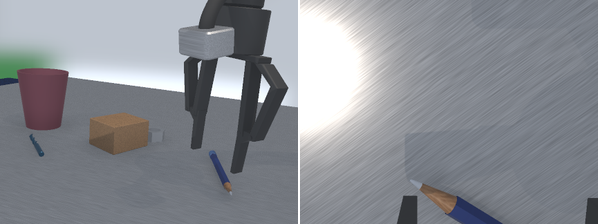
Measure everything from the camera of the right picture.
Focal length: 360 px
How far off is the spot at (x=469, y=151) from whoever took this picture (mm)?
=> about 169 millimeters
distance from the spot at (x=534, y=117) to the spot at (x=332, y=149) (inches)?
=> about 3.7 inches
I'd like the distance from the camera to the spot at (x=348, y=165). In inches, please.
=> about 6.4 inches
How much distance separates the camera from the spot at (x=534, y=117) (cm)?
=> about 17.0 centimeters
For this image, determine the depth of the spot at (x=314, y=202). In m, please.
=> about 0.164 meters
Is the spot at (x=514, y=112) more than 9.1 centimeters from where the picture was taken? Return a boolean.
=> true
